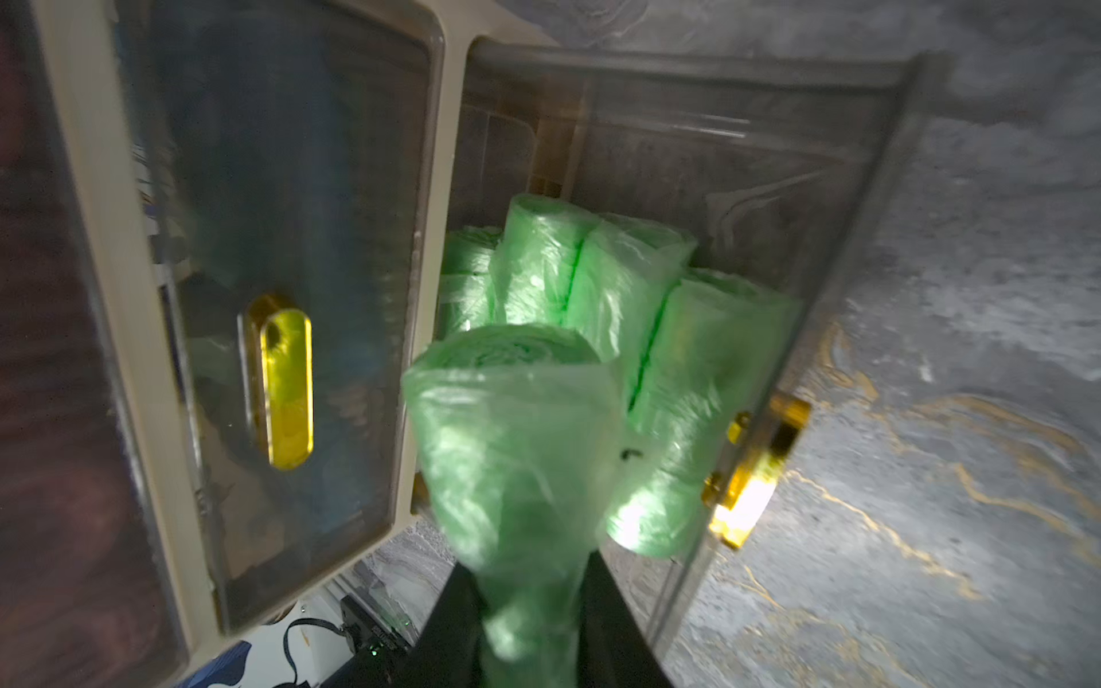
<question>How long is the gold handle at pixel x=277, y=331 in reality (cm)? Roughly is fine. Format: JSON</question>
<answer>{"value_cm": 5}</answer>
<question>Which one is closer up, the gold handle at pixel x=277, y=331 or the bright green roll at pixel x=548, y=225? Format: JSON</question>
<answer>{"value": "gold handle"}</answer>
